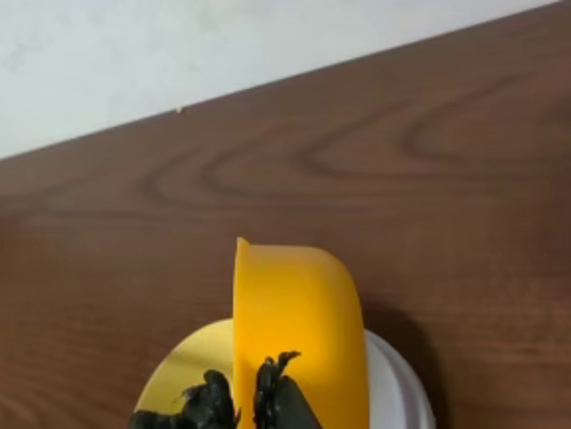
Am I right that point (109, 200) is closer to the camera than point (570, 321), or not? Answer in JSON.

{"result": false}

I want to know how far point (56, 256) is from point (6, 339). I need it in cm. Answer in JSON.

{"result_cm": 9.9}

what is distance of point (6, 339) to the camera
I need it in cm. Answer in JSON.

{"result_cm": 63.6}

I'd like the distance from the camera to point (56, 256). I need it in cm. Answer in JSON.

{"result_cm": 67.3}

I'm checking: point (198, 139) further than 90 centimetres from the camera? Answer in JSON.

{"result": false}

